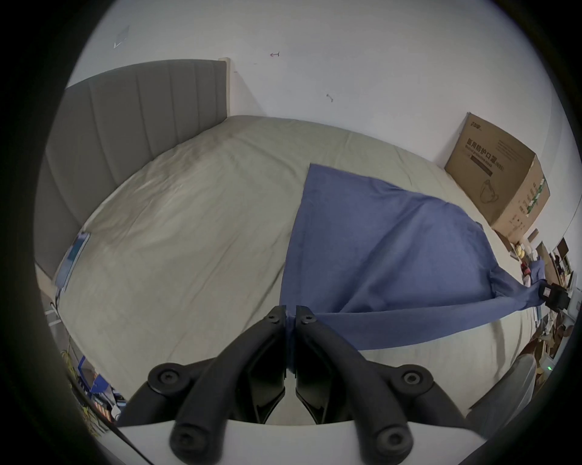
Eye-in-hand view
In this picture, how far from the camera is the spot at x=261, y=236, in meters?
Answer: About 0.258 m
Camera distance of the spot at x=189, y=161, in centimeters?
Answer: About 40.2 cm
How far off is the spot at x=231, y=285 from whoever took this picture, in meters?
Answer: About 0.201 m
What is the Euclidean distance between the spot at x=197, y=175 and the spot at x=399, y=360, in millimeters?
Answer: About 513 mm
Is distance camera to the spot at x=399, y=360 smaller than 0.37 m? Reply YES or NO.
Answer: YES
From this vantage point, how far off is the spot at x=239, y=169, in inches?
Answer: About 15.1 in
